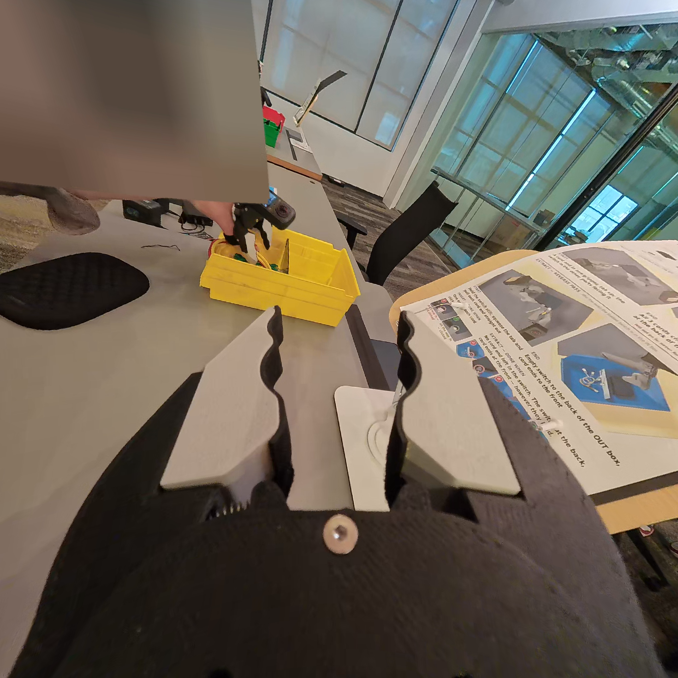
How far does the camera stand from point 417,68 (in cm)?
419.5

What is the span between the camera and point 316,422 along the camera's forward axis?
441mm

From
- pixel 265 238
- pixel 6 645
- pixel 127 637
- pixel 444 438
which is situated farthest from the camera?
pixel 265 238

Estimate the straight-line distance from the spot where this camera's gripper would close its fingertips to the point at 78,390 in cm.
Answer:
37.7

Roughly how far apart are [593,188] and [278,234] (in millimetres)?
1569

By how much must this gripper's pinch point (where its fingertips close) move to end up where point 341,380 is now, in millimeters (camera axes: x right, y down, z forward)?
(4, 92, 375)

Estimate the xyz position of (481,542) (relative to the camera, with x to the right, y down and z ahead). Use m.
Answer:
(0.024, 0.035, 0.049)

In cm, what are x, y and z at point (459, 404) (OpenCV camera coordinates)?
(3.4, 1.9, 8.1)

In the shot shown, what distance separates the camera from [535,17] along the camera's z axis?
3.068 m

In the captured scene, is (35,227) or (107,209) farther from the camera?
(35,227)

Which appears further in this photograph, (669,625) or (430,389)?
(669,625)

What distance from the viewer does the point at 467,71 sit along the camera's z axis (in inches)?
160.14

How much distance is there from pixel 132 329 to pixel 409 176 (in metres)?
5.388

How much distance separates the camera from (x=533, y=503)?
0.058m

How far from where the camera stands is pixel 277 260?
0.711 meters

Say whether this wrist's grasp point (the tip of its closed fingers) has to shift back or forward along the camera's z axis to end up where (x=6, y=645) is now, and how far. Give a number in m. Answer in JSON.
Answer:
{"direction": "forward", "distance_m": 0.051}

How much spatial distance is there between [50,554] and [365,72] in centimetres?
562.6

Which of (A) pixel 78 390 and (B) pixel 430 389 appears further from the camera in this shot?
(A) pixel 78 390

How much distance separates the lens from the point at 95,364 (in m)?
0.374

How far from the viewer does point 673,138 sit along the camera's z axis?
3.483 metres

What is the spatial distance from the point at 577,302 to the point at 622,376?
0.340 ft

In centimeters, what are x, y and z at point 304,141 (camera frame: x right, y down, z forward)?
(-28.4, -161.1, 232.4)

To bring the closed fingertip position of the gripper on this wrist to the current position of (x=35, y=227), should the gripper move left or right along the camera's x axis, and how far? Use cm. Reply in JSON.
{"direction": "left", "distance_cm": 162.2}

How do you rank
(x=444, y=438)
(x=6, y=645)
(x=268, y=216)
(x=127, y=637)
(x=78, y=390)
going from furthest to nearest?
(x=268, y=216) → (x=78, y=390) → (x=6, y=645) → (x=444, y=438) → (x=127, y=637)

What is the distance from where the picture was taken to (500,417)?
77 millimetres

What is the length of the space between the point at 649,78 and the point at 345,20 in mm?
3879

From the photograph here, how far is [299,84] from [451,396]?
5422 mm
